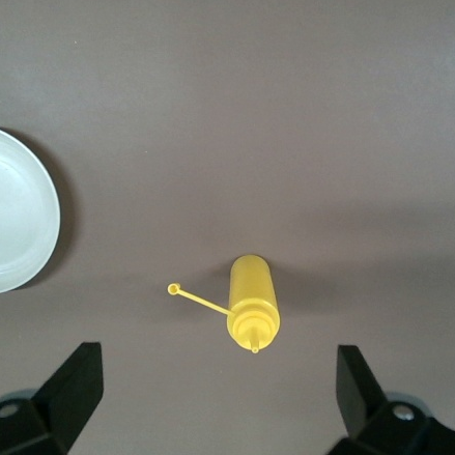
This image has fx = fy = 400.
(1) Along the gripper's forward direction, how far do the fingertips have left to the yellow squeeze bottle?
Solution: 17.0 cm
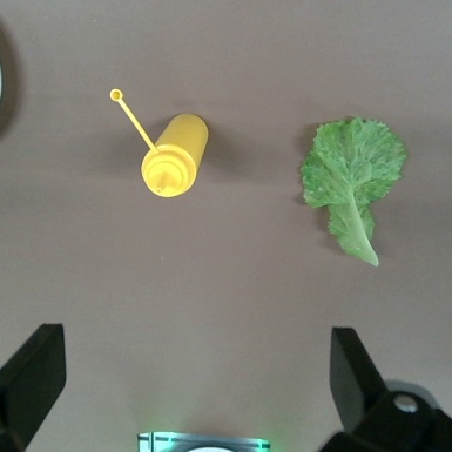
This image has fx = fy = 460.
(2) Along the gripper's forward direction, how far do the fingertips have left to the lettuce leaf?
Solution: 35.1 cm
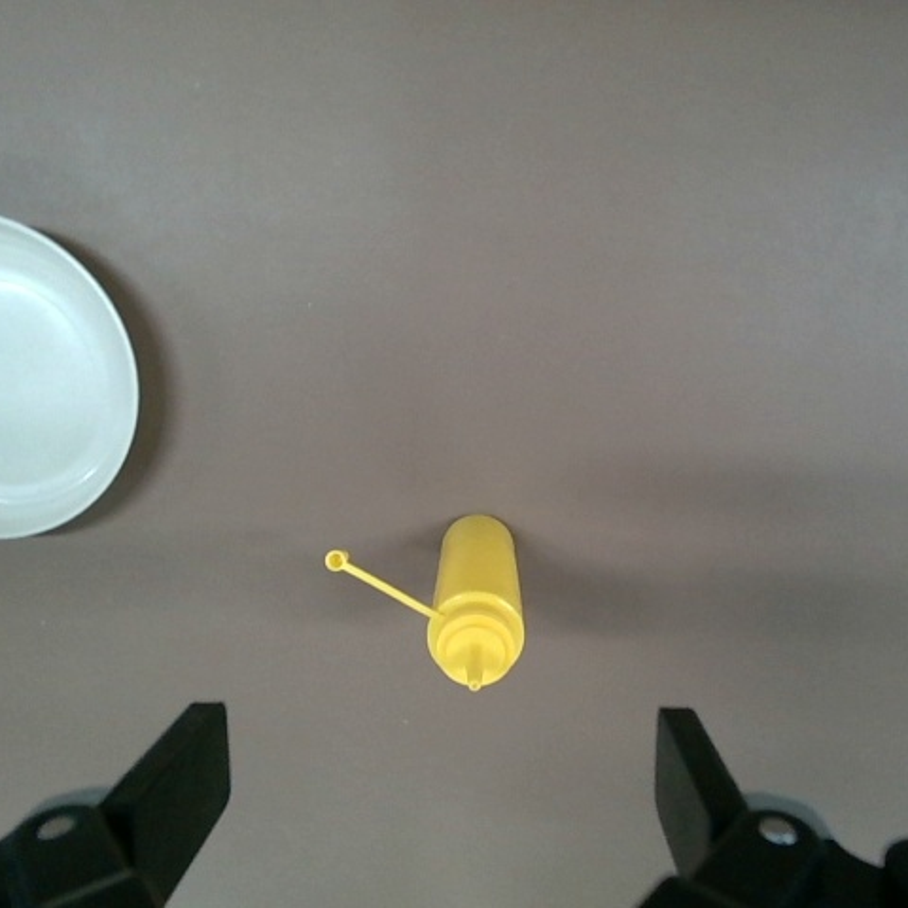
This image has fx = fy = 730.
(3) Along the gripper's forward direction, how far do the fingertips have left to the yellow squeeze bottle?
Solution: 17.3 cm
